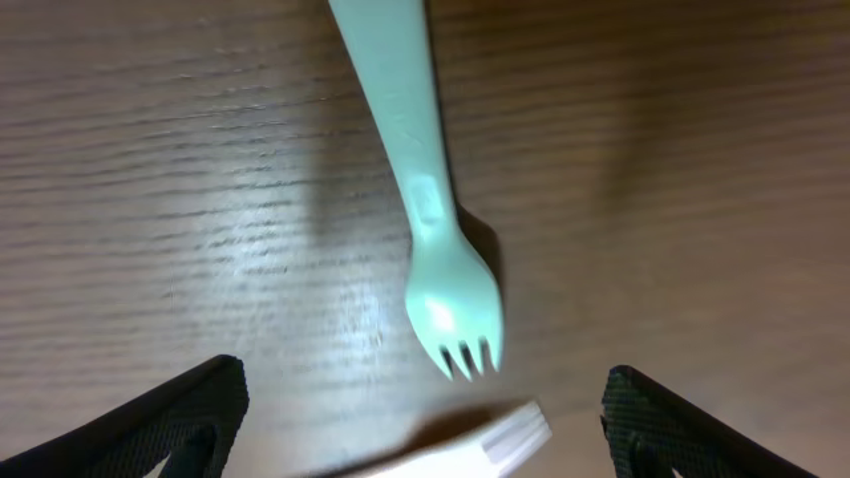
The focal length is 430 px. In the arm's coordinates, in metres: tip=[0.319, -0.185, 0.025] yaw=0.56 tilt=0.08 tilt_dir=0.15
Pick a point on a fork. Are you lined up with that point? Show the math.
Fork: pixel (453, 300)
Going straight down, the gripper lands at: (413, 316)
Offset right in the picture ≈ 0.011 m
Offset up in the picture ≈ 0.006 m
Picture right, in the arm's axes = (cos(yaw), sin(yaw)) = (cos(0.56), sin(0.56)) = (0.847, 0.531)
Picture up, in the arm's axes = (-sin(yaw), cos(yaw)) = (-0.531, 0.847)
Move = offset right · picture right + offset up · picture up = 0.011 · (0.847, 0.531) + 0.006 · (-0.531, 0.847) = (0.006, 0.011) m
Target = tip + move = (0.319, -0.185) + (0.006, 0.011) = (0.325, -0.174) m
Length of the move = √(0.006² + 0.011²) = 0.013 m
Lined up (within 0.02 m)? 0.013 < 0.02, so yes
